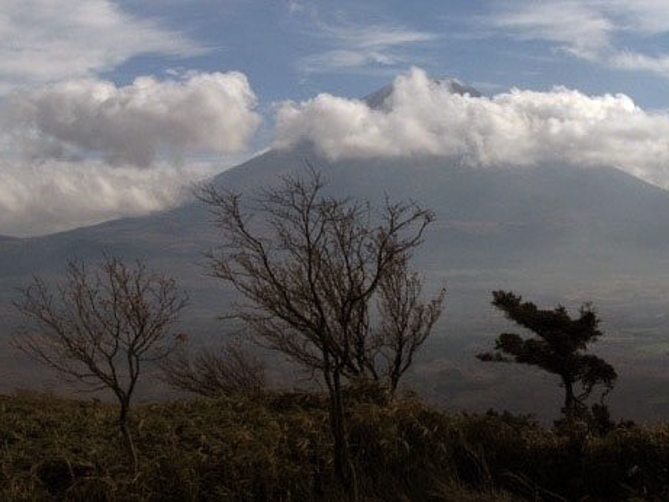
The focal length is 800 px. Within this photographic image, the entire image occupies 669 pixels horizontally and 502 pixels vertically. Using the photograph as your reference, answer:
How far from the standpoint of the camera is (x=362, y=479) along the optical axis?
25.3 feet

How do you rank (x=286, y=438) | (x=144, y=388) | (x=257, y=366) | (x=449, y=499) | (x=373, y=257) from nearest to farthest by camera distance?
(x=449, y=499) < (x=286, y=438) < (x=373, y=257) < (x=257, y=366) < (x=144, y=388)

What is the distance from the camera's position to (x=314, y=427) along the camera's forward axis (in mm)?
8573

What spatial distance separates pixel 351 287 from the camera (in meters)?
7.41

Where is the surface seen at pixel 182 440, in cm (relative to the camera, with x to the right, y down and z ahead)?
(-152, 191, 826)

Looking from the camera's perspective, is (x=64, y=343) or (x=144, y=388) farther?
(x=144, y=388)

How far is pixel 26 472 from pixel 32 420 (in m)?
1.80

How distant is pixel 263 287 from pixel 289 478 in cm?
213

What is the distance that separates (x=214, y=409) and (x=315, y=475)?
83.8 inches

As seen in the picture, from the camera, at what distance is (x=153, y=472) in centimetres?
725

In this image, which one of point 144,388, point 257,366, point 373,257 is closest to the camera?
point 373,257

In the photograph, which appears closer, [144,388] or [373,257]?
[373,257]

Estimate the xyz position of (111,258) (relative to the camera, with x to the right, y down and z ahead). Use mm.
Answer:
(-2285, 83, 8501)

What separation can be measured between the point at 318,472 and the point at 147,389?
56.6 m

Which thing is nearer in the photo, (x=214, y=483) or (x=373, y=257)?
(x=214, y=483)

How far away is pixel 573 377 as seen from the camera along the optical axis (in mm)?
16948

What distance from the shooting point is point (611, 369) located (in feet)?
54.4

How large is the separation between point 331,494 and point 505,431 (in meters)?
2.18

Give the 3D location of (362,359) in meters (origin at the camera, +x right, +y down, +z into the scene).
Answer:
(0.42, 1.62, 12.06)

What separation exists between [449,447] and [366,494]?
4.16 feet

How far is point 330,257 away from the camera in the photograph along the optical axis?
870 centimetres

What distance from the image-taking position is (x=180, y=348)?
15.0 m

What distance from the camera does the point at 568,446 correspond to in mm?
7898
